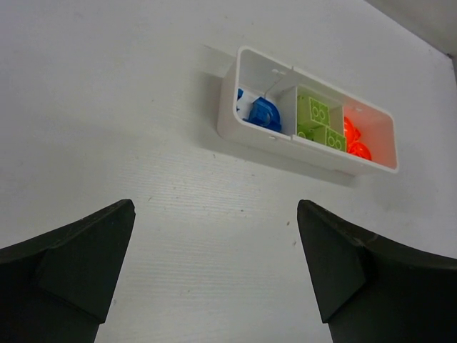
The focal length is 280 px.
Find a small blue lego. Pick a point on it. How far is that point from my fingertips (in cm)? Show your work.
Where the fingertips would meet: at (219, 206), depth ≈ 14.9 cm
Small blue lego: at (264, 114), depth ≈ 35.5 cm
Ahead = object depth - fingertip depth = 35.5 - 14.9 = 20.6 cm
Right of the fingertips ≈ 4.9 cm
Down from the fingertips ≈ -9.4 cm
Straight-line distance = √(ahead² + right² + down²) = √(20.6² + 4.9² + (-9.4)²) = 23.2 cm
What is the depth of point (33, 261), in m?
0.072
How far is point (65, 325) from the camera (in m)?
0.086
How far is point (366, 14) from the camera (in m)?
0.578
